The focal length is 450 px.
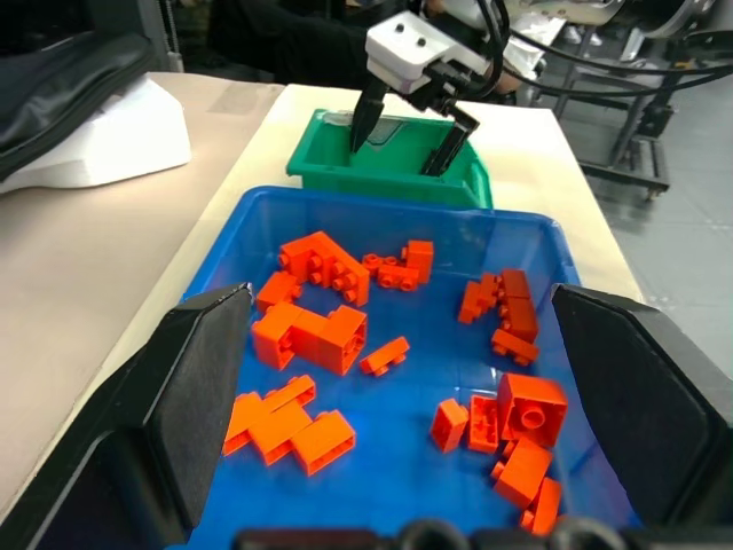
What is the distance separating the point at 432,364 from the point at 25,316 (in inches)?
10.74

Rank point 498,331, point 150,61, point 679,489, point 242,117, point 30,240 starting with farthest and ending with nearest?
1. point 242,117
2. point 150,61
3. point 30,240
4. point 498,331
5. point 679,489

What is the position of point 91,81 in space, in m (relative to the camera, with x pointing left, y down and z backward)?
(0.234, -0.166, -0.387)

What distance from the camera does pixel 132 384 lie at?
0.06m

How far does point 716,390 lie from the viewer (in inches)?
2.38

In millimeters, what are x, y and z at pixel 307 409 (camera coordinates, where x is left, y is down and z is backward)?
(33, 77, -259)

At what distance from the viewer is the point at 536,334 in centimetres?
29.7

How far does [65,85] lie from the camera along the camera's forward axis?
362mm

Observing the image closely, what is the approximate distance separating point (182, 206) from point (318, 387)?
238 millimetres

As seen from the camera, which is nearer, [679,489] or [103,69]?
[679,489]

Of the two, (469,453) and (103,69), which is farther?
(103,69)

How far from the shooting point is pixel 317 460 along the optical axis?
0.23 metres

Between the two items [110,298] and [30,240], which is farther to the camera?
[30,240]

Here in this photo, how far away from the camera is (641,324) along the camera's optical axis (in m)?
0.07

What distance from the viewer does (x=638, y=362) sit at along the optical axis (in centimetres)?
7.1

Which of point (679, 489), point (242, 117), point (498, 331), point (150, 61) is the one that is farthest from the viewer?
point (242, 117)

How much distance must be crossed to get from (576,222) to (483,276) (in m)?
0.16

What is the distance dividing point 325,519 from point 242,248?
0.18m

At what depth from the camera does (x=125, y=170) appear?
424 mm

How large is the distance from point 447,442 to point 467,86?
9.16 inches

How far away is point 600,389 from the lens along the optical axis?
82 mm

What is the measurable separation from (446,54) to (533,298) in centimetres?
17.5

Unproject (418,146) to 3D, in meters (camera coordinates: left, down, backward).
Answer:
(-0.050, -0.121, -0.426)
